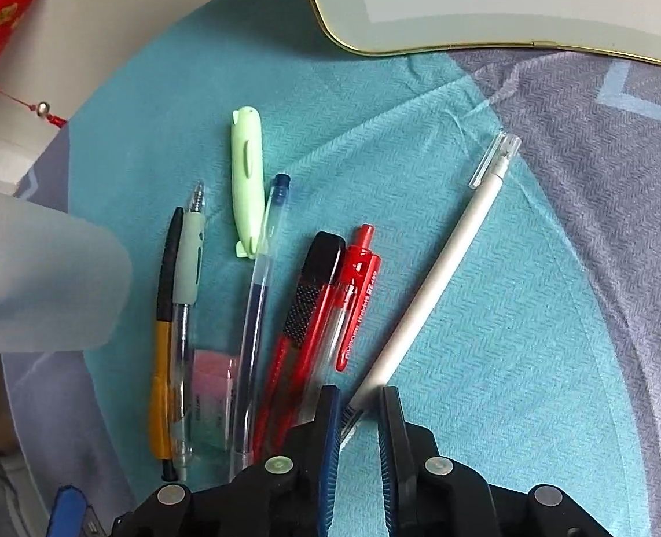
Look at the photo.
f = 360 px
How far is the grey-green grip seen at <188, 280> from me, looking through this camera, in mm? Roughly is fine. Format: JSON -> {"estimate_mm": 147}
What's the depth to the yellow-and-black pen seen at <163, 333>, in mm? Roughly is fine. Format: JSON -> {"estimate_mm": 147}
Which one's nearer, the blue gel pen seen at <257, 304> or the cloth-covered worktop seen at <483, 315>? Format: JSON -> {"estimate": "cloth-covered worktop"}
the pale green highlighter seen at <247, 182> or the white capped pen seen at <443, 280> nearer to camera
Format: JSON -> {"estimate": "white capped pen"}
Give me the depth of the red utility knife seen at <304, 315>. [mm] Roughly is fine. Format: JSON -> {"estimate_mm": 129}
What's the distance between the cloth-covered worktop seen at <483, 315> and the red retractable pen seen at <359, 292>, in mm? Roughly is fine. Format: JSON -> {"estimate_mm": 45}
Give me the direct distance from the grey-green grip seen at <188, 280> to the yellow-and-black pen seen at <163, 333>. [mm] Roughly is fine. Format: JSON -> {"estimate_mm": 27}
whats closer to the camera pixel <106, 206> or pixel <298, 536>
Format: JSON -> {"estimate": "pixel <298, 536>"}
